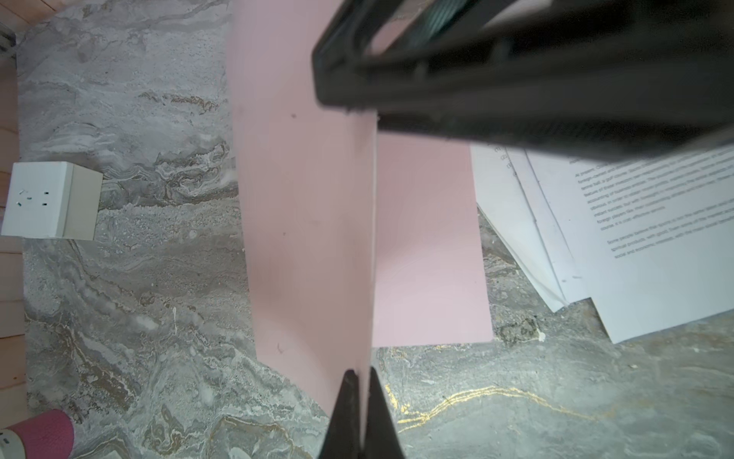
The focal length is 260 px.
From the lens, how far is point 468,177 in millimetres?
261

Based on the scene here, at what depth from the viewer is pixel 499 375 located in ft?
0.786

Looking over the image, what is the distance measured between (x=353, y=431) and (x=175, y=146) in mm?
385

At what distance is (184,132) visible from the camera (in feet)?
1.081

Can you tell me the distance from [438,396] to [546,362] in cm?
10.2

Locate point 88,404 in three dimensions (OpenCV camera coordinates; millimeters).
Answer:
(-330, 191, 310)

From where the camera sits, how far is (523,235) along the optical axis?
24.7 centimetres

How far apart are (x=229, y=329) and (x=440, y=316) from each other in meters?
0.229

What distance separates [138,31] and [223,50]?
145 millimetres

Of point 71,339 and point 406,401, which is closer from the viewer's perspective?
point 406,401

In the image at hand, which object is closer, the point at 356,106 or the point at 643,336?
the point at 356,106

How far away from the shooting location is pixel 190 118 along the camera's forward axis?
1.083 ft

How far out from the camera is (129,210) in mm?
331

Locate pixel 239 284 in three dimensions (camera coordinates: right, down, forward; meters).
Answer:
(-0.138, 0.051, 0.293)

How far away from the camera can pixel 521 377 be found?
236mm

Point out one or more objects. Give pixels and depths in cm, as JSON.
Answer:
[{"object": "flat cover", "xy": [429, 246], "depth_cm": 26.0}]

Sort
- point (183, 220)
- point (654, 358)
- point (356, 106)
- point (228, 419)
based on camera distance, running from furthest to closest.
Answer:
1. point (183, 220)
2. point (228, 419)
3. point (654, 358)
4. point (356, 106)

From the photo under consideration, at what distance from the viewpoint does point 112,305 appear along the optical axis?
320 millimetres
